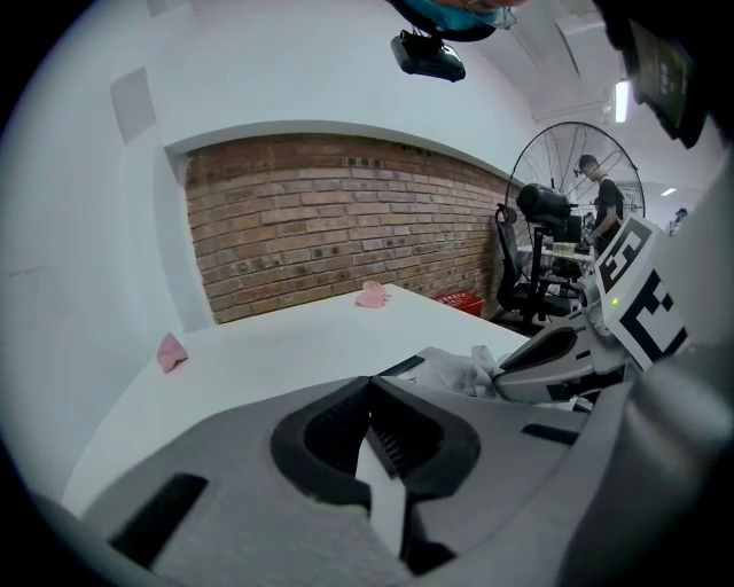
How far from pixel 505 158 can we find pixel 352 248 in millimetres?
1588

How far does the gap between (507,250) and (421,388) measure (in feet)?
4.641

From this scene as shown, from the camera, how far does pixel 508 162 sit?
1.058 m

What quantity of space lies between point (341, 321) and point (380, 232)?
1.921 feet

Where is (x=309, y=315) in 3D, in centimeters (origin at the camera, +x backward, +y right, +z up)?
(-45.5, -16.0, -6.5)

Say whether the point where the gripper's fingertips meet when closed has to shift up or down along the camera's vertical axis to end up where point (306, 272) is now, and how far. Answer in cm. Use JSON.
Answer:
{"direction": "up", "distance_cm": 14.1}

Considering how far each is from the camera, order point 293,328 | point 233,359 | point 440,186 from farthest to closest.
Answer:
point 440,186 > point 293,328 > point 233,359

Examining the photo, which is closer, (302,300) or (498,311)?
(302,300)

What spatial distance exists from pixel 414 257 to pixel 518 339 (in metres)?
0.772

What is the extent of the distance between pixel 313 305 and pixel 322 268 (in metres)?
0.272

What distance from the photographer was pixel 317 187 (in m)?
0.667

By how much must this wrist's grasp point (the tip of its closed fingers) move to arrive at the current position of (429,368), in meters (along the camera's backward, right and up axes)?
(-0.078, 0.065, -0.037)

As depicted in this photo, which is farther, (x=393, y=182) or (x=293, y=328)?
(x=393, y=182)

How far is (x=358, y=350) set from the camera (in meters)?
0.290

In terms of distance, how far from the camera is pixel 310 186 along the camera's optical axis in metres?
0.655

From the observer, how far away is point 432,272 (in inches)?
41.14

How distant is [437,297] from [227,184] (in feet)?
4.066

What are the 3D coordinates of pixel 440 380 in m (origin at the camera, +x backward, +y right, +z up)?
(-0.172, 0.081, -0.098)

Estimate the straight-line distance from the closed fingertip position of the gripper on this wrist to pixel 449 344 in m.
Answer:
0.211

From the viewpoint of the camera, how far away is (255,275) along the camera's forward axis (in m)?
0.638

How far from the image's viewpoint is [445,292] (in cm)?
113.8

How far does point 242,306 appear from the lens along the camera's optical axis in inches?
25.10

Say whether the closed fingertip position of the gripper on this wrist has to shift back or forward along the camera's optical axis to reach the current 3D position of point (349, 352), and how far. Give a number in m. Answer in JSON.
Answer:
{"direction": "forward", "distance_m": 0.176}

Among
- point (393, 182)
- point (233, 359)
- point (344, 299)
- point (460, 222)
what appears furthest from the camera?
point (460, 222)

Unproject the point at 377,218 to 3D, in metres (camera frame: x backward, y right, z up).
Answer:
(-0.818, 0.050, 0.367)

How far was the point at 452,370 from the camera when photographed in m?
0.168

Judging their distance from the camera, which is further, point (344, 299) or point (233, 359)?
point (344, 299)
